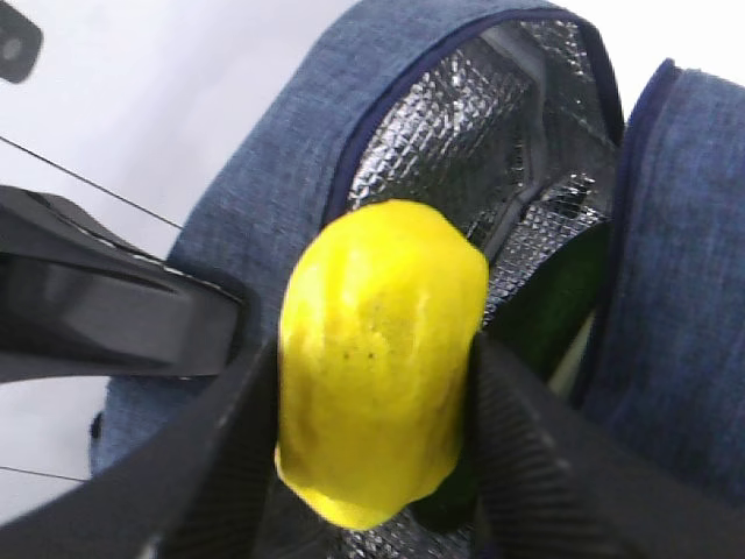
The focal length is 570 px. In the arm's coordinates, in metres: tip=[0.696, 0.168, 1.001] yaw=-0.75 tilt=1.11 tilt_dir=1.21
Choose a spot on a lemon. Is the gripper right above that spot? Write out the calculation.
Lemon: pixel (378, 362)
Spot straight below the gripper: (369, 378)
Offset right in the picture: about 0.013 m
Offset up in the picture: about -0.005 m, after correcting for the viewing angle (in raw pixels, the point is above the landing spot)
Picture right, in the arm's axes = (cos(yaw), sin(yaw)) = (cos(-0.75), sin(-0.75)) = (0.732, -0.682)
Picture up, in the arm's axes = (-sin(yaw), cos(yaw)) = (0.682, 0.732)
Move = offset right * picture right + offset up * picture up = 0.013 * (0.732, -0.682) + (-0.005) * (0.682, 0.732) = (0.006, -0.013) m
Goal = tip + move = (0.696, 0.168) + (0.006, -0.013) = (0.702, 0.155) m
Length of the move = sqrt(0.006^2 + (-0.013)^2) = 0.014 m
Lined up (within 0.02 m)? 0.014 < 0.02, so yes
